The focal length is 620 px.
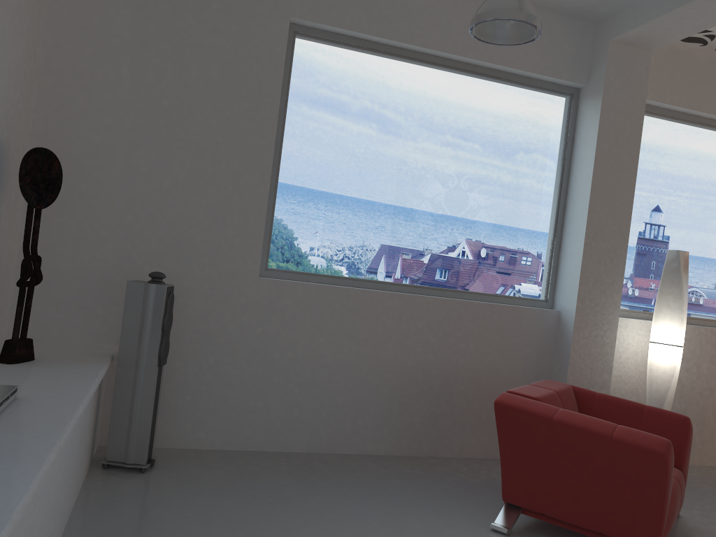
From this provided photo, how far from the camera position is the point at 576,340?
4.75 m

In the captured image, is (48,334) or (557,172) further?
(557,172)

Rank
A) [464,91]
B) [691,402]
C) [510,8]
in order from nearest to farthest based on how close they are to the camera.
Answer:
1. [510,8]
2. [464,91]
3. [691,402]

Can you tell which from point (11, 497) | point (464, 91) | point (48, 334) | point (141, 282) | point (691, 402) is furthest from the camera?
point (691, 402)

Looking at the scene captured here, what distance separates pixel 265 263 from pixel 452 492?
1.97 m

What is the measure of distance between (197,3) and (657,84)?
3673 millimetres

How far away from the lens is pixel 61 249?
391 centimetres

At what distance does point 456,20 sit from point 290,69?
1295mm

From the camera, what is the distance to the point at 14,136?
3484 mm

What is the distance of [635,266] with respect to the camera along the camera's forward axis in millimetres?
5268

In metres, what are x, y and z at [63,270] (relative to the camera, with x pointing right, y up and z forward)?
(-1.86, -0.02, 3.92)

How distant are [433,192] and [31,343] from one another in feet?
9.47

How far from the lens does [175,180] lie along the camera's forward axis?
409 cm

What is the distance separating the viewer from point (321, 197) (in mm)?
4494

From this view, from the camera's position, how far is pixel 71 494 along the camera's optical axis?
117 inches

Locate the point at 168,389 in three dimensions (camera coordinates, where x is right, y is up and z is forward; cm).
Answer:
(-126, -80, 413)

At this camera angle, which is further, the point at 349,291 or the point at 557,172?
the point at 557,172

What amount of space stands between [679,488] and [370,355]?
208cm

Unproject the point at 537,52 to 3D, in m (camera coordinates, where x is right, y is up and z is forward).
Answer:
(1.38, 1.66, 4.78)

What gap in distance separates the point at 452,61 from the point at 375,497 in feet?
10.4

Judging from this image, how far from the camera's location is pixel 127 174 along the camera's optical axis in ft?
13.1

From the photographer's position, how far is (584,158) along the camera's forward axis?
4.85m

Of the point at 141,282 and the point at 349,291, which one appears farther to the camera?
the point at 349,291
